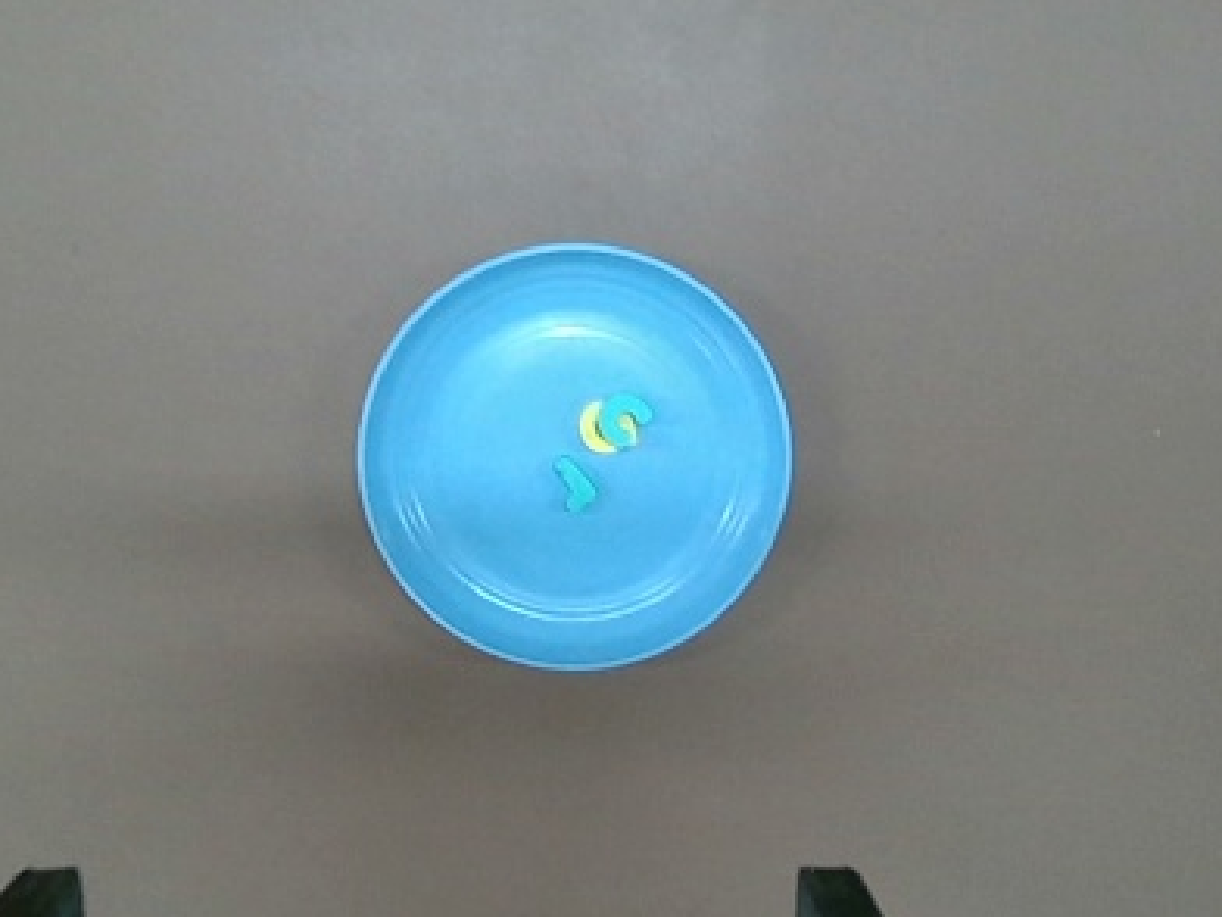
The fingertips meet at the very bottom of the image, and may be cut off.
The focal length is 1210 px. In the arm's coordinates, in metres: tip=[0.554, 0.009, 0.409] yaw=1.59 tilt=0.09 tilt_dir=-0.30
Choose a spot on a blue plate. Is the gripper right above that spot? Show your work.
Blue plate: pixel (578, 453)
Going straight down, the gripper lands at: (524, 416)
Offset right in the picture ≈ 0.025 m
Offset up in the picture ≈ -0.017 m
Picture right, in the arm's axes = (cos(yaw), sin(yaw)) = (cos(1.59), sin(1.59)) = (-0.019, 1.000)
Picture up, in the arm's axes = (-sin(yaw), cos(yaw)) = (-1.000, -0.019)
Move = offset right × picture right + offset up × picture up = 0.025 × (-0.019, 1.000) + (-0.017) × (-1.000, -0.019) = (0.017, 0.025) m
Target = tip + move = (0.554, 0.009) + (0.017, 0.025) = (0.571, 0.034) m
Length of the move = √(0.017² + 0.025²) = 0.030 m
Lined up (within 0.02 m)? 0.030 ≥ 0.02, so no
